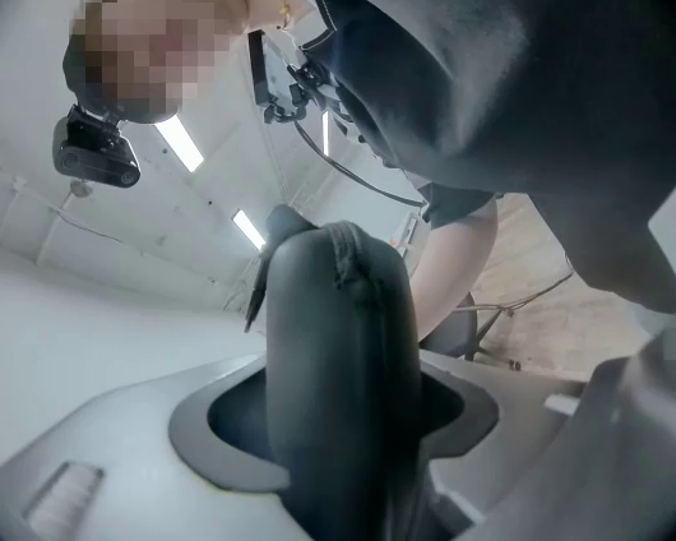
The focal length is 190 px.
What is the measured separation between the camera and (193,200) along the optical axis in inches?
79.43

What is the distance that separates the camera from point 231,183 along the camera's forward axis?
249.9cm

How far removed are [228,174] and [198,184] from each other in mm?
535

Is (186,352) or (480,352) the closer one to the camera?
(480,352)

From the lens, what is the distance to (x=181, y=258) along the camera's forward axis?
7.152ft

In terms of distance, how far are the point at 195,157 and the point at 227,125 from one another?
3.413ft

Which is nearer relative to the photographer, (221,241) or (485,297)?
(485,297)

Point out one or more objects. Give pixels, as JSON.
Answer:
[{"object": "case", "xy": [345, 356]}]

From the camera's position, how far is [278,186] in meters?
3.643

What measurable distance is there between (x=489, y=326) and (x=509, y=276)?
47.7 cm

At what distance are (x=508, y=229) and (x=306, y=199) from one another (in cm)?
395.9

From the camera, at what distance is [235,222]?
2.361 meters

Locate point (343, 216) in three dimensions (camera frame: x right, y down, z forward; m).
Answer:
(0.135, -1.297, 4.489)

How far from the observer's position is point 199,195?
2078 millimetres

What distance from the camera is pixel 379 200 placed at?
4451 mm

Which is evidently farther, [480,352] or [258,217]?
[258,217]

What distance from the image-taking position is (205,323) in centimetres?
220.9

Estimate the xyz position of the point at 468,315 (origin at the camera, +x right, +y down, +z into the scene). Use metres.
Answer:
(0.663, 0.237, 0.863)
